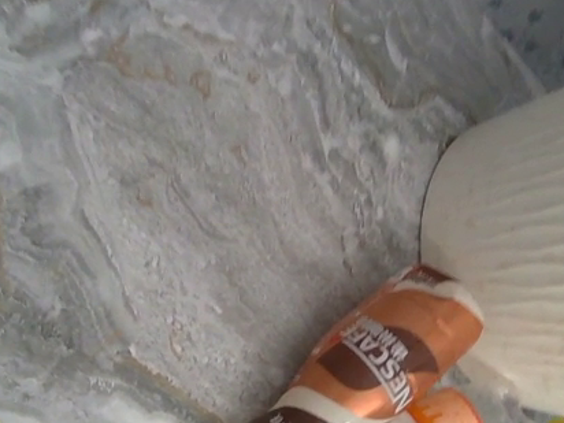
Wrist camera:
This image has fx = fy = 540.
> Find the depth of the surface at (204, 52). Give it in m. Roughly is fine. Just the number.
0.30
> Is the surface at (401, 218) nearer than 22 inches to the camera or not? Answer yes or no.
yes
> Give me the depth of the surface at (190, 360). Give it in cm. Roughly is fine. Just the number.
27
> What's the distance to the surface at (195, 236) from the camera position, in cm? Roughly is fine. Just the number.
28
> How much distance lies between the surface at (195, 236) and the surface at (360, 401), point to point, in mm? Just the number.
119
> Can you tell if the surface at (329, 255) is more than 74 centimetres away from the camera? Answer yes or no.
no
